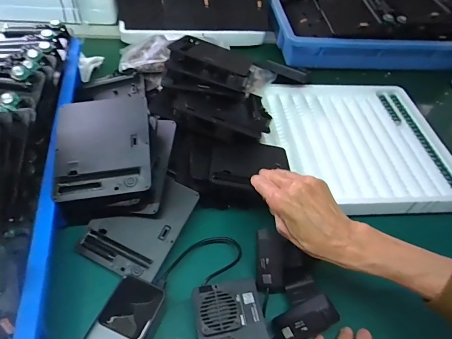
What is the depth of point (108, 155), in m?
0.40
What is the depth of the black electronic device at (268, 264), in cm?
39.6
